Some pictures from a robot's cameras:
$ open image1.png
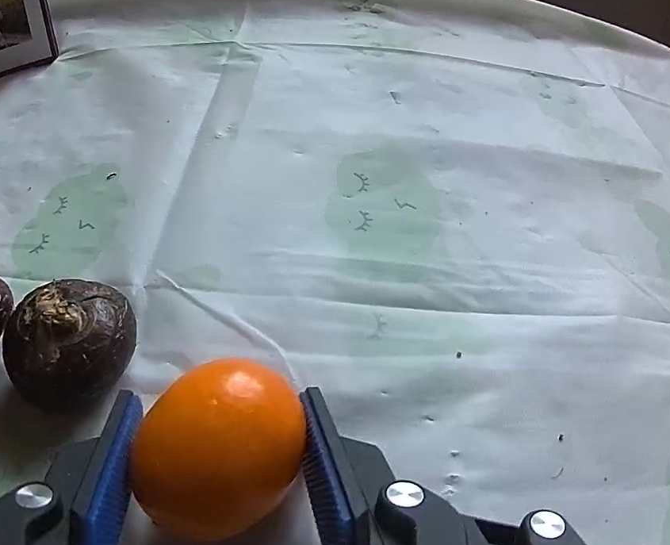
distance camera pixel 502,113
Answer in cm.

around 23.8 cm

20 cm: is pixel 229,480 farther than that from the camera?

no

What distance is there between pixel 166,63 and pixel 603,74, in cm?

around 29.8 cm

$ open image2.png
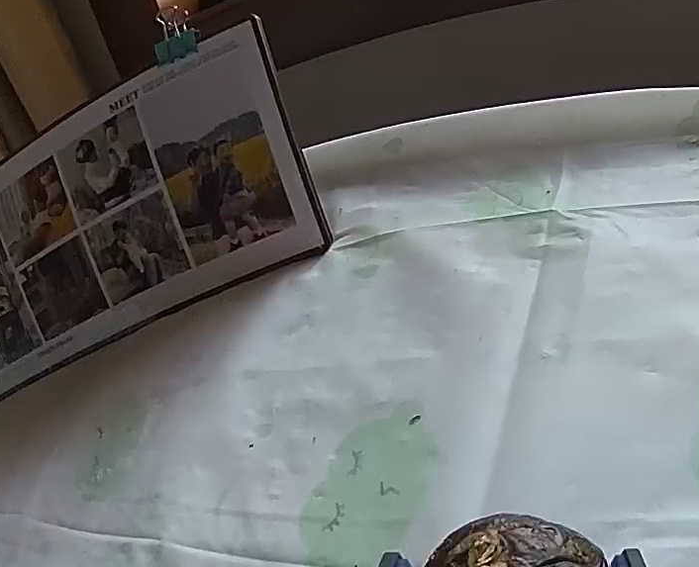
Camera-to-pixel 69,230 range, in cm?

around 36.2 cm

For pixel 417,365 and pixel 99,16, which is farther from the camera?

pixel 99,16

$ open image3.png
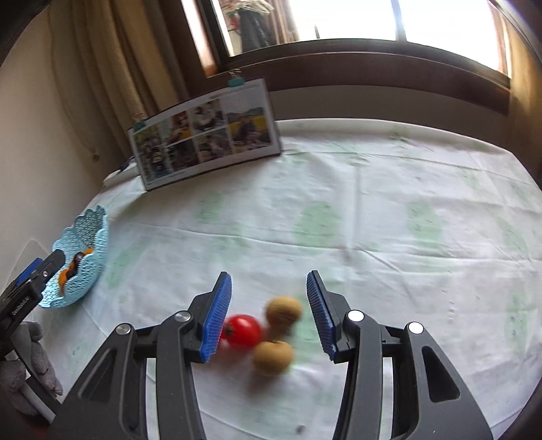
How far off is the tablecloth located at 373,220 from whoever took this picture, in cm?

around 20.0 cm

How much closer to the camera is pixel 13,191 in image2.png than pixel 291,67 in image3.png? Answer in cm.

17.1 cm

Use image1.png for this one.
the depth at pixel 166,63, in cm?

around 25.3 cm

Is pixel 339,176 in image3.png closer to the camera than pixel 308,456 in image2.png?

no

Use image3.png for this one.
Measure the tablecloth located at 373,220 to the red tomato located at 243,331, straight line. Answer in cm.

around 16.5 cm

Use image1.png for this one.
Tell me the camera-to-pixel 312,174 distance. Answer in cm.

around 19.3 cm

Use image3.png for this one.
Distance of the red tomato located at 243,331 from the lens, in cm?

around 12.9 cm

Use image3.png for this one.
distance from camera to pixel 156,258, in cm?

around 23.3 cm

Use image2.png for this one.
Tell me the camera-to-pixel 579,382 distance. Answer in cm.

around 18.4 cm

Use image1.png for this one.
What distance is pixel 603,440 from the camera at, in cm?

around 12.7 cm

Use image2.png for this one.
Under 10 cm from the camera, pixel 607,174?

no

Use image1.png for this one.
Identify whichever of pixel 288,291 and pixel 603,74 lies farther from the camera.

pixel 603,74

